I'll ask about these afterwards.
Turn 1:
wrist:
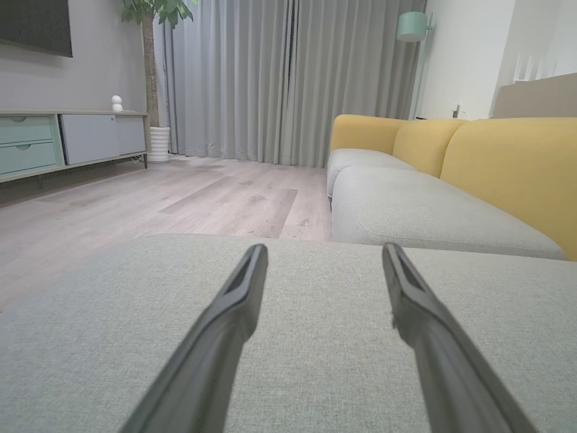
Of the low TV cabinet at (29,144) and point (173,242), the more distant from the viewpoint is the low TV cabinet at (29,144).
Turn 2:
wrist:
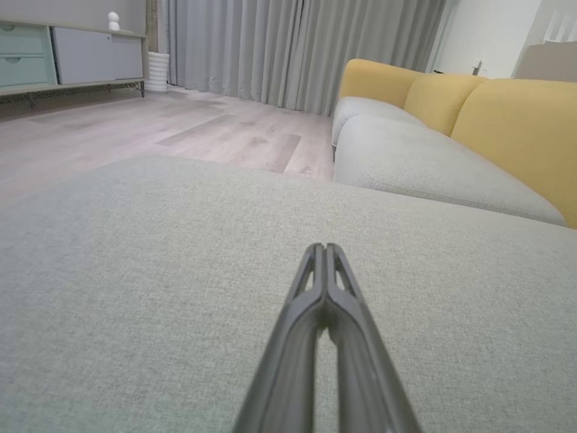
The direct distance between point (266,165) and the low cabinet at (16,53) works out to 1.40 m.
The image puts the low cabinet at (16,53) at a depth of 1.62 m.
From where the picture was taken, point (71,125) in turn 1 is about 2.02 m away.
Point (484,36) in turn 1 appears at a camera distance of 1.82 m.
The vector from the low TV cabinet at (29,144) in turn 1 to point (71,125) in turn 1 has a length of 0.32 m.
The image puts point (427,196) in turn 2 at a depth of 0.65 m.
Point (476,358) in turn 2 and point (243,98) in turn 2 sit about 3.86 m from each other.
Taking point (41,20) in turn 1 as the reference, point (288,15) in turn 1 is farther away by 1.36 m.
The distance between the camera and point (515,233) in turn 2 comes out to 0.38 m.
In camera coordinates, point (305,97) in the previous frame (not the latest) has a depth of 3.60 m.
